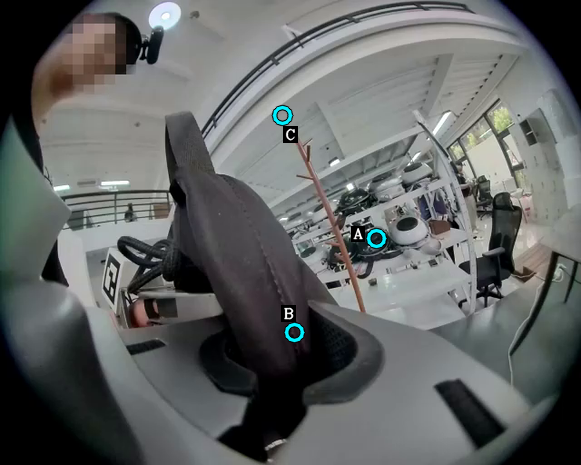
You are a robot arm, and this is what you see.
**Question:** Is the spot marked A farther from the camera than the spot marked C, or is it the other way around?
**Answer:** spot marked C

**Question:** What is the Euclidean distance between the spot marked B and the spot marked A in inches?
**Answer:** 49.9

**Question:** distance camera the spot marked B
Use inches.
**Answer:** 3.2

